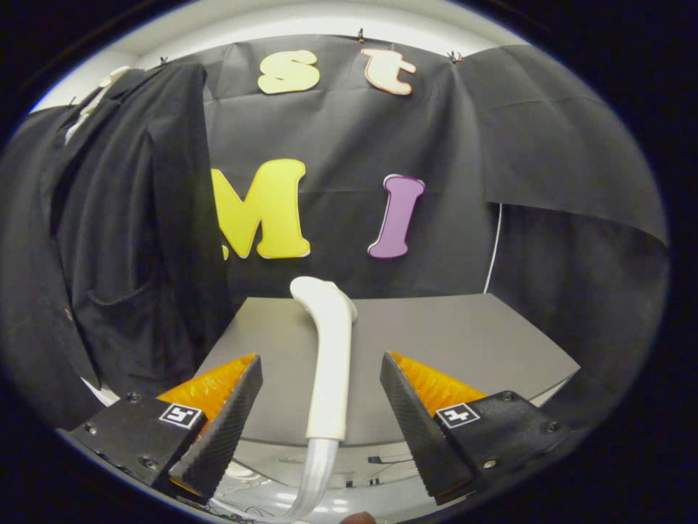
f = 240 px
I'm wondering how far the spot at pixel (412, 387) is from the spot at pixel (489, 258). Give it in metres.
I get 0.847 metres.

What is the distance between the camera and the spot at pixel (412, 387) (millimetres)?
The camera is 97 millimetres from the spot at pixel (412, 387).

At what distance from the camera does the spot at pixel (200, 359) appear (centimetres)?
Estimated at 24.5 centimetres.

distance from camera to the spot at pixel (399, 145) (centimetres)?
Roughly 65.5 centimetres.

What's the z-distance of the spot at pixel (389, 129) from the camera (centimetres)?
Looks like 63.0 centimetres.

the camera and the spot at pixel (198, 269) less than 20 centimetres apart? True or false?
false

